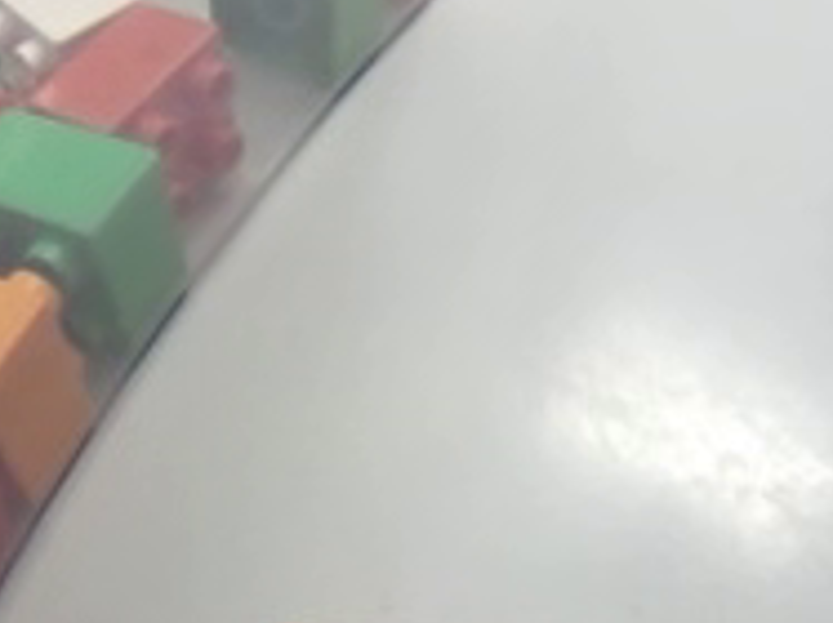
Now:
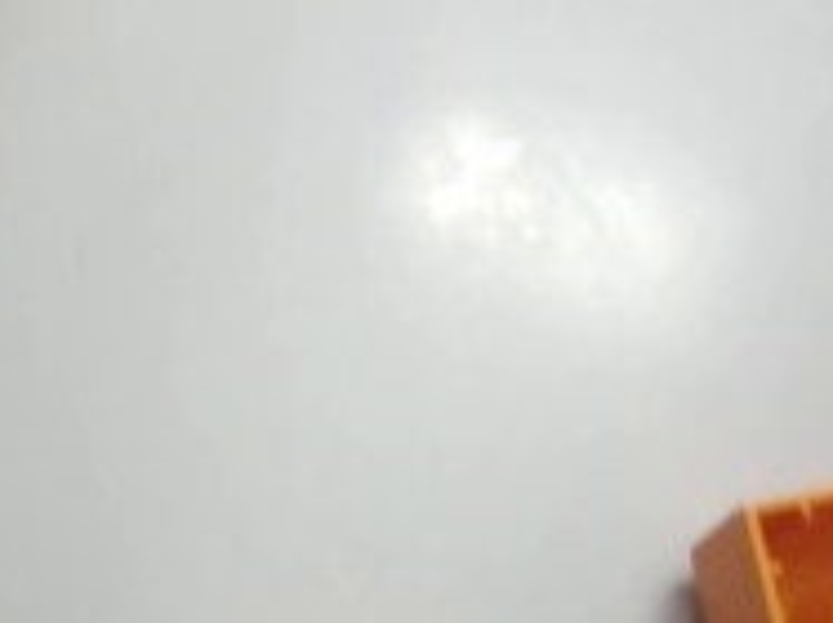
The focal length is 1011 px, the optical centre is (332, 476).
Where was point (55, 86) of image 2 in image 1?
[369, 397]
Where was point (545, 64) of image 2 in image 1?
[827, 440]
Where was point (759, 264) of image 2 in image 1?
out of view
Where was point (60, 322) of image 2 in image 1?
out of view
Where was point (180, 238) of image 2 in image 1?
[488, 586]
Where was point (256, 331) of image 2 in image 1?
out of view
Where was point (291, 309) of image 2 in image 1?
out of view
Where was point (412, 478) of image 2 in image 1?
out of view
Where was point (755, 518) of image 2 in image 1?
out of view
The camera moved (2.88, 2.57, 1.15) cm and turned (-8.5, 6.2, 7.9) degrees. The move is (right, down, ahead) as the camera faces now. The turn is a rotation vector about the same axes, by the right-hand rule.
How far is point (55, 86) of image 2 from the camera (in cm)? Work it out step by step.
In image 1: (369, 397)
Lens distortion: too large to triangulate
Estimated depth: about 14.8 cm
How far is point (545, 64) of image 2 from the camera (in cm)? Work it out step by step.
In image 1: (827, 440)
Lens distortion: too large to triangulate
Estimated depth: about 14.8 cm
